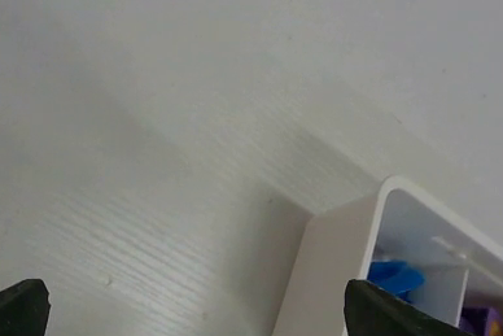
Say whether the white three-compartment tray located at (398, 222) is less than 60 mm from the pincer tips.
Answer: No
